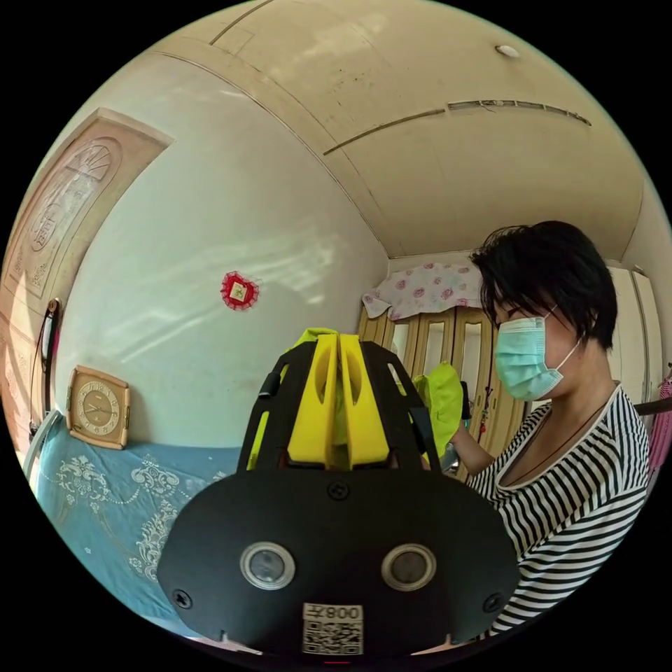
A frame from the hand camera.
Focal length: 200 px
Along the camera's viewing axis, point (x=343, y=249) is 224 cm out.
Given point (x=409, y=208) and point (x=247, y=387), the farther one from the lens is point (x=409, y=208).
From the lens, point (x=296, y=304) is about 171 cm away.
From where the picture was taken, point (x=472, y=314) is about 175 cm away.
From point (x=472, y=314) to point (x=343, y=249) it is 164 cm.
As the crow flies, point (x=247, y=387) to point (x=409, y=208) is 296 cm.
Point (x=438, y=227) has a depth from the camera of 245 cm.
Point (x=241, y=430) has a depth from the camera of 131 cm.
